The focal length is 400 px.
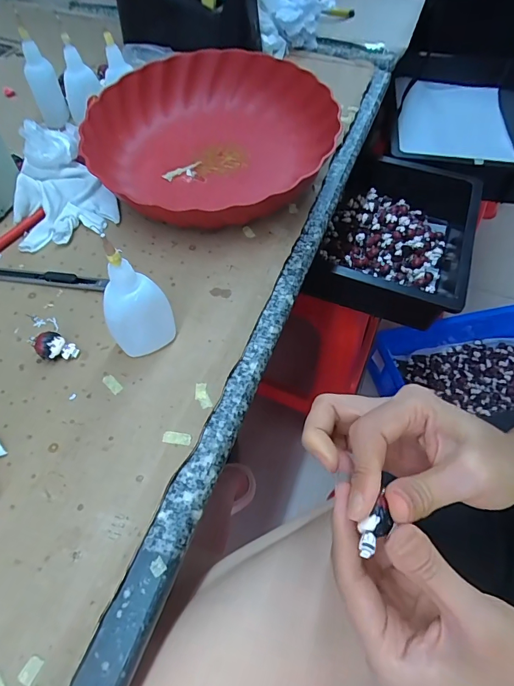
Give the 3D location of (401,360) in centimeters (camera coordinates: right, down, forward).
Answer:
(40.3, 5.0, 111.6)

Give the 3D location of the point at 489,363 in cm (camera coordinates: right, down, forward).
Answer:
(66.1, 5.9, 113.7)

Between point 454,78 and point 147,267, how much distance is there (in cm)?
114.1

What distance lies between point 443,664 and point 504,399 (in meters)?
1.073

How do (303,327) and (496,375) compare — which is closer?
(303,327)

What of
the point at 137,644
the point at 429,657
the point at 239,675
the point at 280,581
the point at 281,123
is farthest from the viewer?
the point at 281,123

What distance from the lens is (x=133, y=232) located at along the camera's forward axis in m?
0.381

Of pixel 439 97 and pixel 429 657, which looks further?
pixel 439 97

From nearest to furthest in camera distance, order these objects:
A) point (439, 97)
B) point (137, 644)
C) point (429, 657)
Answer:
point (429, 657) < point (137, 644) < point (439, 97)

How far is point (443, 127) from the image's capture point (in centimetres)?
99.5

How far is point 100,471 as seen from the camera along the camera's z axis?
10.02 inches

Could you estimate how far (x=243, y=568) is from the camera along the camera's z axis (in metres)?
0.303

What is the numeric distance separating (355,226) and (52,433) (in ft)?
1.992

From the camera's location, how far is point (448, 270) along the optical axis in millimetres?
690

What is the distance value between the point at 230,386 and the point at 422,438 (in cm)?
13.6

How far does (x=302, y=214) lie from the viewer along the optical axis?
397 mm

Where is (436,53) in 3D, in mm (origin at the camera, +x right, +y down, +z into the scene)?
(439, -706, 975)

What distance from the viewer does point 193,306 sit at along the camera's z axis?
326 mm

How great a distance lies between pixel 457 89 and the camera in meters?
1.011

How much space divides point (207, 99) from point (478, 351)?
103.3 centimetres

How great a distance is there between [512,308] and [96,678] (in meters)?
1.220

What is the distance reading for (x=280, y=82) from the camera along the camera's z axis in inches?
17.52

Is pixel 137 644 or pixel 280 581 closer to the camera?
pixel 137 644
